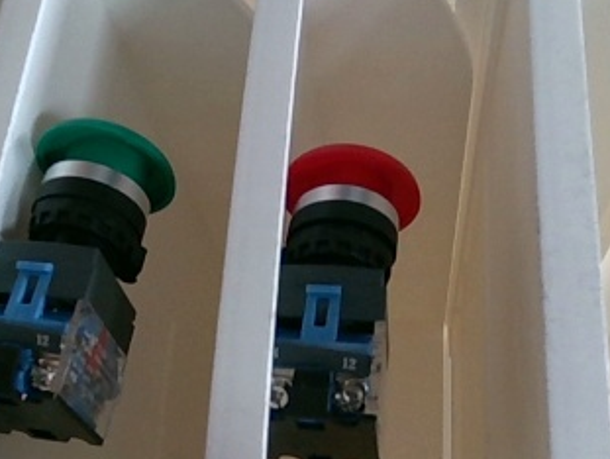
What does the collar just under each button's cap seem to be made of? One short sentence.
It looks like shiny silver metal.

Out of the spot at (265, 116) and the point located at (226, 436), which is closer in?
It's the point located at (226, 436).

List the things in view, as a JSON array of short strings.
["green push button", "red push button", "white dividers", "beige compartments"]

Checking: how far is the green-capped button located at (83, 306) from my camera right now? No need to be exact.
It's 0.17 metres away.

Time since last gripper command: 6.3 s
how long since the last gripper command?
6.3 s

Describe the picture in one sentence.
Two mushroom-head push buttons, one green and one red, sit in separate beige compartments split by white dividers.

